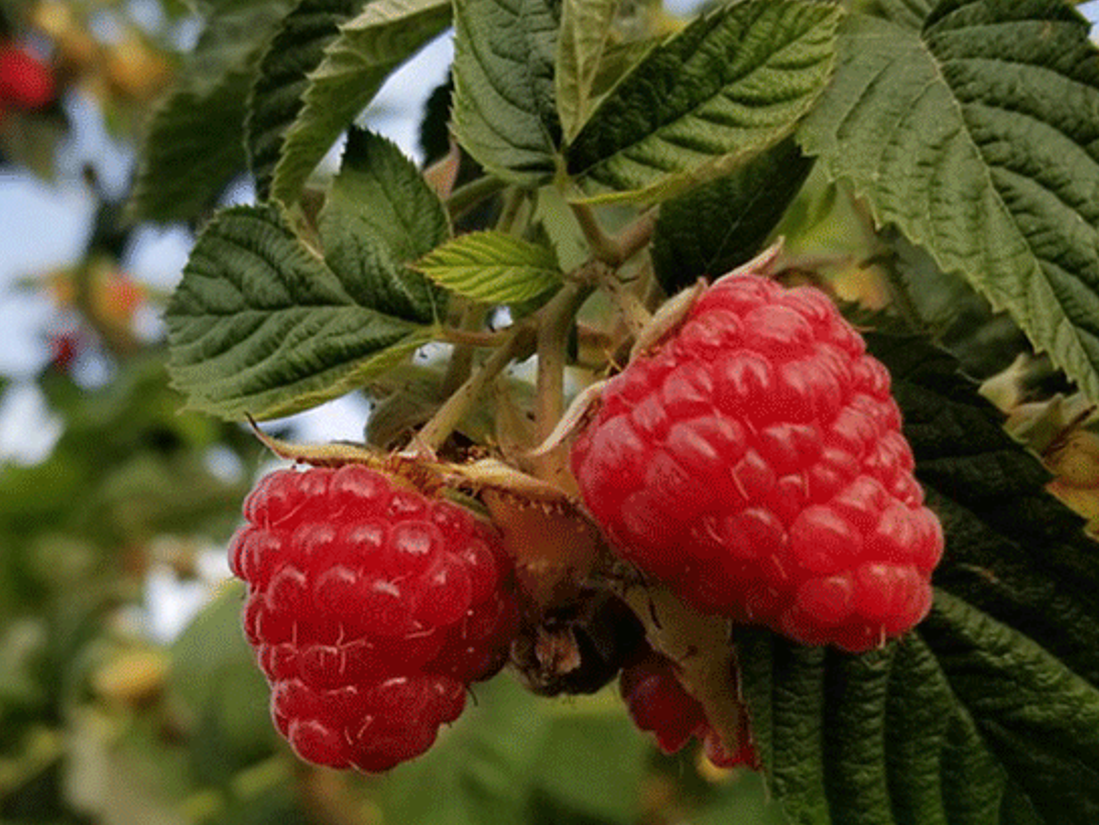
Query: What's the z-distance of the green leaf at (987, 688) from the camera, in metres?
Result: 0.143 m.
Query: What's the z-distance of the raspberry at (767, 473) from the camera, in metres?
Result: 0.135 m.
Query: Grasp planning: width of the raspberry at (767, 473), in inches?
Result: 0.7 in.
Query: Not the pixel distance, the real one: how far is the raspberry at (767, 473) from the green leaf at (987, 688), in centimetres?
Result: 2.1 cm.
